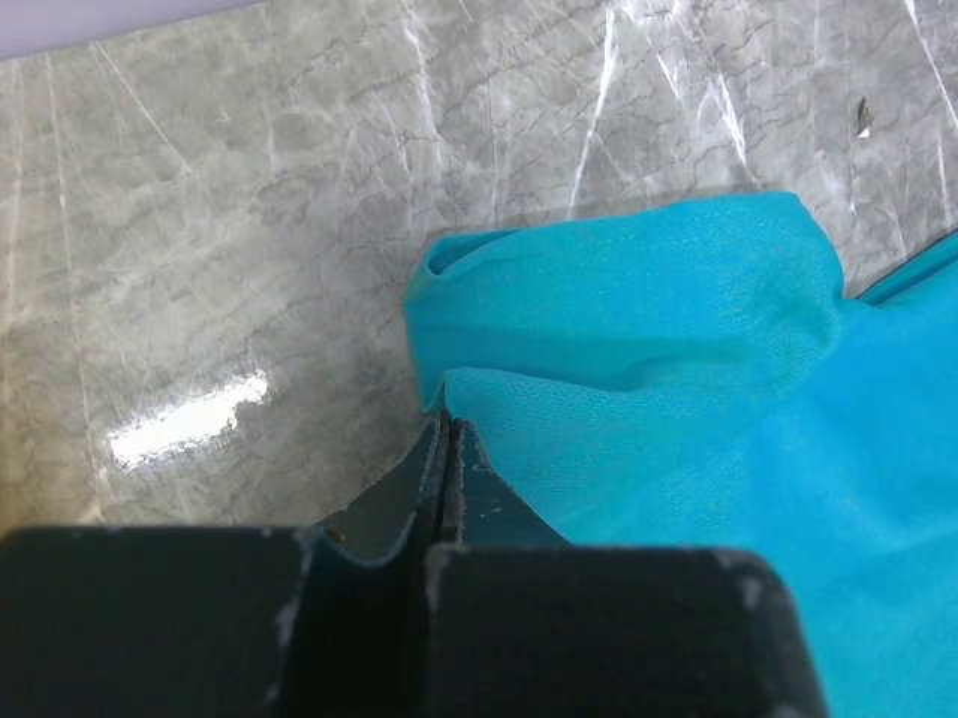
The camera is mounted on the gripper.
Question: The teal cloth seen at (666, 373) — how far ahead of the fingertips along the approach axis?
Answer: Along where the gripper points, the separation between its tips and the teal cloth seen at (666, 373) is 0.04m.

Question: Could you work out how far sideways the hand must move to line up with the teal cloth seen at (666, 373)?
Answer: Compared with the fingertips, the teal cloth seen at (666, 373) sits off to the side by 0.07m to the right.

